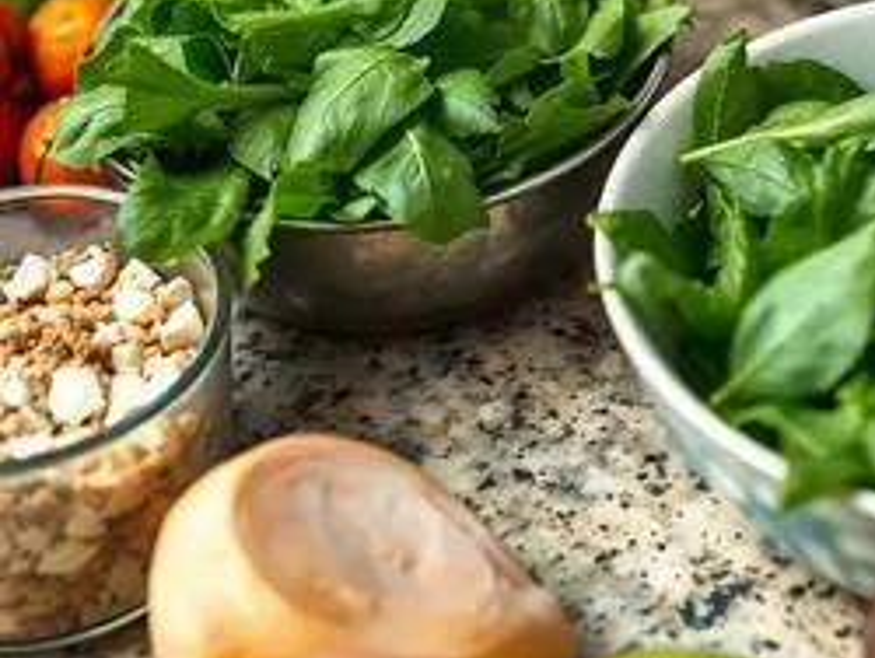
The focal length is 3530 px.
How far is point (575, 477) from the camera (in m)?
0.894
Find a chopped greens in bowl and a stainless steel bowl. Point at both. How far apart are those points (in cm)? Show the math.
Chopped greens in bowl: pixel (358, 50), depth ≈ 88.6 cm
Stainless steel bowl: pixel (442, 274), depth ≈ 90.9 cm
Difference in the image plane ≈ 6.1 cm
Depth difference = 90.9 − 88.6 = 2.3 cm
Total distance = √(difference in the image plane² + depth difference²) = √(6.1² + 2.3²) = 6.5 cm
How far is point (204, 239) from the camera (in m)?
0.865
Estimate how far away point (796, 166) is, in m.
0.865
